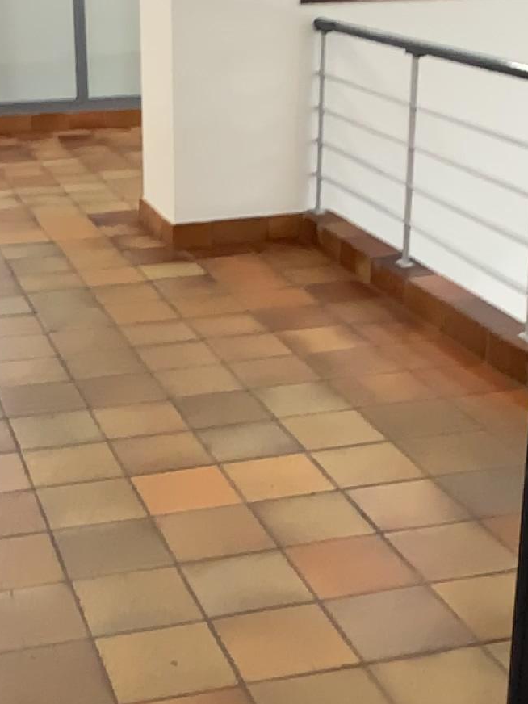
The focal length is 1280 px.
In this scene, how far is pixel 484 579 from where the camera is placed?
2927 millimetres

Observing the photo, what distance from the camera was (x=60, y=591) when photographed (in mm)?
2841

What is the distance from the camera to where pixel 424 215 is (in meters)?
4.64

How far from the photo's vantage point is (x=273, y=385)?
13.2 ft

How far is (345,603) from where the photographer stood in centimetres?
281

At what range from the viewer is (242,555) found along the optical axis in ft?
9.89

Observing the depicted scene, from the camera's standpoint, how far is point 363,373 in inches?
163

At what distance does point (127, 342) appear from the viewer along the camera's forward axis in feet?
14.4
